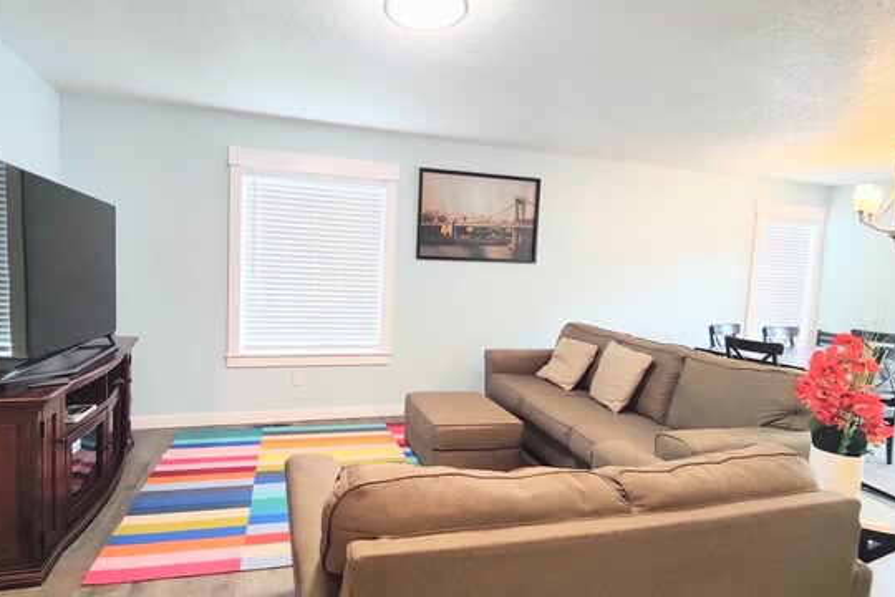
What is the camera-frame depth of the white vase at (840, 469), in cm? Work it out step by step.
Opposite edges: (809, 461), (863, 472)
Physical size across the line of sight ≈ 18.4 cm
Size in pixels = sqrt((863 - 809)^2 + (472 - 461)^2) = 55 px
Focal length ≈ 450 px
Depth = focal length * physical size / size in pixels = 450 * 18.4 / 55 = 150.5 cm
